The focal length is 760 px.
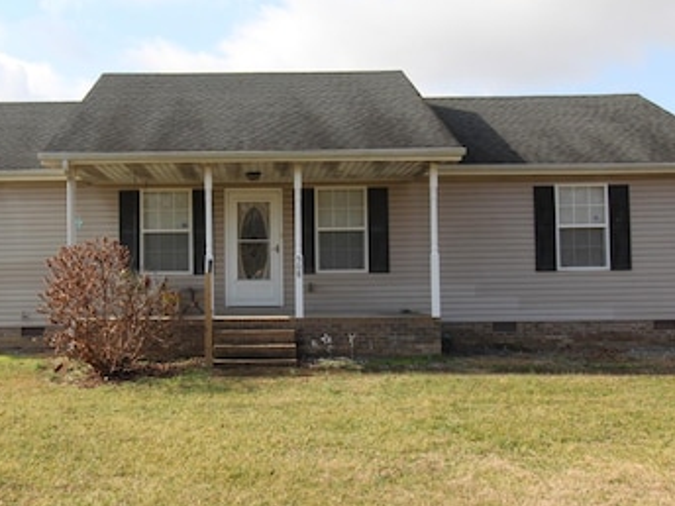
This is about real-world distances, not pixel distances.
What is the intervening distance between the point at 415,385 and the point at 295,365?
1.97m

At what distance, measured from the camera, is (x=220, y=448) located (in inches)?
227

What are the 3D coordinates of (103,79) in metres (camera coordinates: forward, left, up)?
(13.46, 4.30, 3.19)

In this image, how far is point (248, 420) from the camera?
6.81m

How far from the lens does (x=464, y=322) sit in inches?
496

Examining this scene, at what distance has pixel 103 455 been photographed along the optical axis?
5.49m

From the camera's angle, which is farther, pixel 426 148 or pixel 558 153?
pixel 558 153

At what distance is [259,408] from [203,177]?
5388 mm

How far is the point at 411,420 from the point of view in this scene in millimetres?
6944

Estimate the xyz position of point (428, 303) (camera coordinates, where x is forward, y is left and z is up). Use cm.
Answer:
(1252, -145, -81)

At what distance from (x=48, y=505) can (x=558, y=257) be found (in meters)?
10.00

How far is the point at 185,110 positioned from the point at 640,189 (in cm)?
750

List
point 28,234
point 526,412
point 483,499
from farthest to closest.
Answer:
point 28,234 → point 526,412 → point 483,499

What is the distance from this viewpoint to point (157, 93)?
12978 mm

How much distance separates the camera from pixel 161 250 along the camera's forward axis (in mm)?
12208

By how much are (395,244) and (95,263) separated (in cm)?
522

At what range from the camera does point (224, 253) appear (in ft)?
40.3

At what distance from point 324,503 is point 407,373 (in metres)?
5.28

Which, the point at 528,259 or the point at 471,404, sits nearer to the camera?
the point at 471,404

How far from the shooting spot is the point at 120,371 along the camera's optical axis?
9.21 m

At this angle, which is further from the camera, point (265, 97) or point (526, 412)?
point (265, 97)

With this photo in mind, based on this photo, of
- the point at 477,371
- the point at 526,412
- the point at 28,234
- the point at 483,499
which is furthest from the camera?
the point at 28,234

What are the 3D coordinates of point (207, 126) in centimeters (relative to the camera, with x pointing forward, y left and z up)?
(1147, 202, 195)
